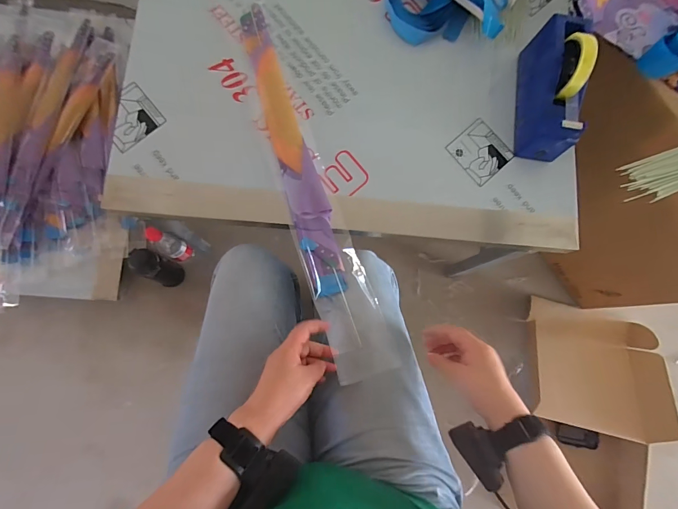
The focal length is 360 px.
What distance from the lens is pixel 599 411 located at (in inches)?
38.30

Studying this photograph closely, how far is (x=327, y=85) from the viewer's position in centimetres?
63.4

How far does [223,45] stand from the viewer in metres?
0.632

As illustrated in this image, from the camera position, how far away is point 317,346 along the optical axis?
474 mm

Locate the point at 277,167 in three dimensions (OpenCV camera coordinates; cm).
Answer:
(-9.8, -13.7, 57.4)

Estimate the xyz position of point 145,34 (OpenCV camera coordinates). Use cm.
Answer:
(-33.0, -37.1, 61.4)

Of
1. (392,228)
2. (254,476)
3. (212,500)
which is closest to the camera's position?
(212,500)

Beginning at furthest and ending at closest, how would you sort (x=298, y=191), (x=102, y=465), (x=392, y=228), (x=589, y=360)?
1. (x=589, y=360)
2. (x=102, y=465)
3. (x=392, y=228)
4. (x=298, y=191)

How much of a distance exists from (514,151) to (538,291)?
0.581m

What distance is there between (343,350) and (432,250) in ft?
2.033

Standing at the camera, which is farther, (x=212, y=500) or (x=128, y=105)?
(x=128, y=105)

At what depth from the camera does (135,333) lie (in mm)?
948

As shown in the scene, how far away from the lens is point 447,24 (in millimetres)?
670

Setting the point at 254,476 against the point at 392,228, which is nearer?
the point at 254,476

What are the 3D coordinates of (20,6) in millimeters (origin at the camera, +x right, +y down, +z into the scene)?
(-816, -633, 918)

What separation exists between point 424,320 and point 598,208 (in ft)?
1.566

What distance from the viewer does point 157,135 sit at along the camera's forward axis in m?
0.597

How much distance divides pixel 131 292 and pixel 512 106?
3.184 feet

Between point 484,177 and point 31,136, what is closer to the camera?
point 484,177

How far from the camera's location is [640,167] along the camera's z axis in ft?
1.938

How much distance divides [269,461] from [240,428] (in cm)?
5.2

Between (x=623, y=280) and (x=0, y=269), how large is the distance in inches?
57.80

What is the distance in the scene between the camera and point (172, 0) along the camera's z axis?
24.88 inches
